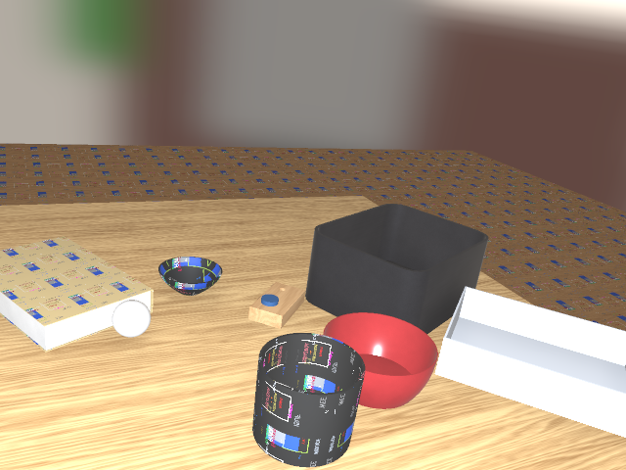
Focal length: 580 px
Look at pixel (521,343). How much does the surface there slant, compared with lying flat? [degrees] 0
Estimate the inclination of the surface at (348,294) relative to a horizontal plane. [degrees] 90
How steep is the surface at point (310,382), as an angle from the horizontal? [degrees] 89
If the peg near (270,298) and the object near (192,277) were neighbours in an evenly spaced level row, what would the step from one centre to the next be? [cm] 13
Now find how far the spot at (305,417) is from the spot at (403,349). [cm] 24
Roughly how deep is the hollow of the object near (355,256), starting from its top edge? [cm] 11
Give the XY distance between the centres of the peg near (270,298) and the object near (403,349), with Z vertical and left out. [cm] 19
